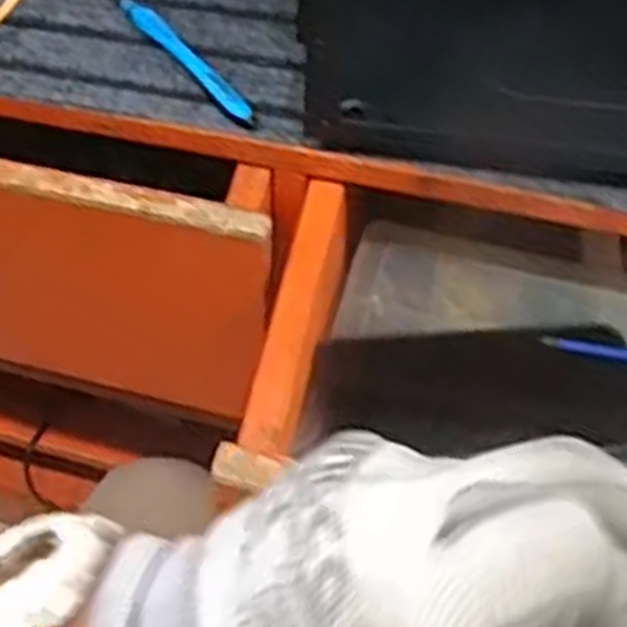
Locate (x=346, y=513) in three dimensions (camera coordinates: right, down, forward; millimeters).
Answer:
(6, 42, 233)

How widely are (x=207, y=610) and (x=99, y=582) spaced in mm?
45

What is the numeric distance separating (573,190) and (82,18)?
288 mm

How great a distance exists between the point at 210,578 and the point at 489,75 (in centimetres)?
37.6

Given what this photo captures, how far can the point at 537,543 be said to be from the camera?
213 millimetres

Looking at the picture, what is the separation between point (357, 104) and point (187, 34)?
115mm

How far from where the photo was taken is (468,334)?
0.606m

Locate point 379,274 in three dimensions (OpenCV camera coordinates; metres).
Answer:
(0.038, -0.024, 0.622)

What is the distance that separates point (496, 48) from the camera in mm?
568

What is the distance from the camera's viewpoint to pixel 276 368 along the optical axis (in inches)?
19.49

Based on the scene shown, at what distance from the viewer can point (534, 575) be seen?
8.35 inches

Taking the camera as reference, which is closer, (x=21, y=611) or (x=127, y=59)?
(x=21, y=611)

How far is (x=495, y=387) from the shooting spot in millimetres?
619

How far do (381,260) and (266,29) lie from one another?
154 millimetres

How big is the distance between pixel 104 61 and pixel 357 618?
417mm

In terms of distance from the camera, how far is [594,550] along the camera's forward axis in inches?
8.35

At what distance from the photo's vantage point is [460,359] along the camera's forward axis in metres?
0.611

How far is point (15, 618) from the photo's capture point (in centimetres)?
27.3

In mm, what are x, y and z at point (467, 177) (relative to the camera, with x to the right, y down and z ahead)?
(75, -69, 522)
